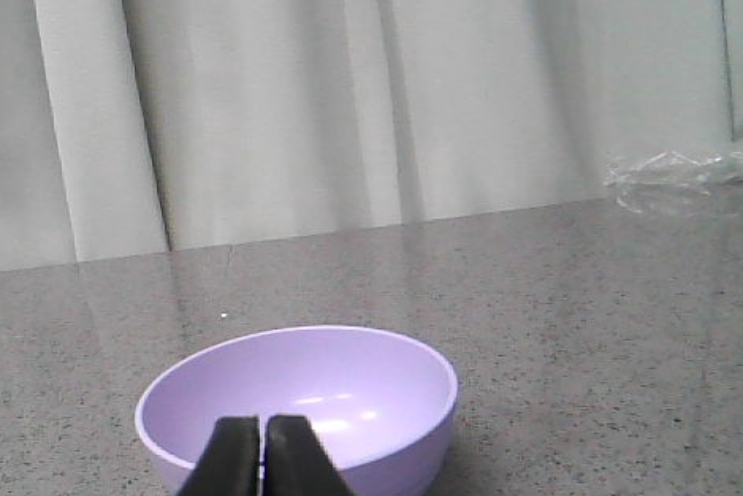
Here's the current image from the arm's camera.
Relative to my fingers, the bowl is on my right.
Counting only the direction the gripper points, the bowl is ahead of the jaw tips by 0.223 m.
